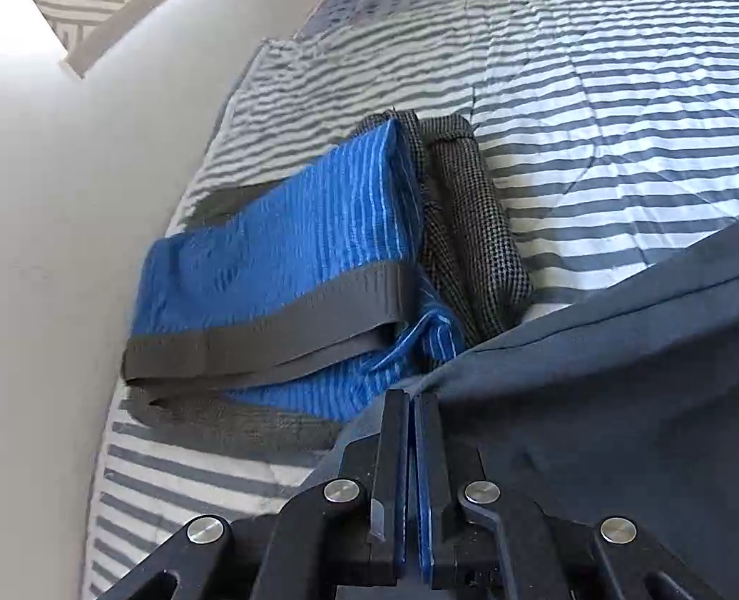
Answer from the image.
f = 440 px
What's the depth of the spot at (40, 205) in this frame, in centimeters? It's about 30.9 centimeters away.
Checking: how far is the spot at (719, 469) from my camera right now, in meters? Roughly 0.143 meters.
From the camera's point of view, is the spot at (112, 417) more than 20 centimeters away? Yes.
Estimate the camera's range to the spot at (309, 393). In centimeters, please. I'd say 23.4 centimeters.
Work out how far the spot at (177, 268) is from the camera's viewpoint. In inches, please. Estimated at 11.9 inches.
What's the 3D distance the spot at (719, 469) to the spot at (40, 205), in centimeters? My estimate is 51.2 centimeters.
